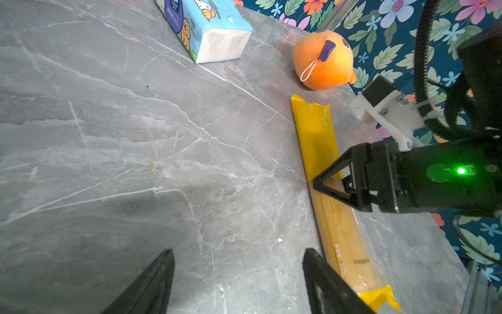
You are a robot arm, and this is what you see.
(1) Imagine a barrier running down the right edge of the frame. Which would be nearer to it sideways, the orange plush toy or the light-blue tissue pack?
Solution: the orange plush toy
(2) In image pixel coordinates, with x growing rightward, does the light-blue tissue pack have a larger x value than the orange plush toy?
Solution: no
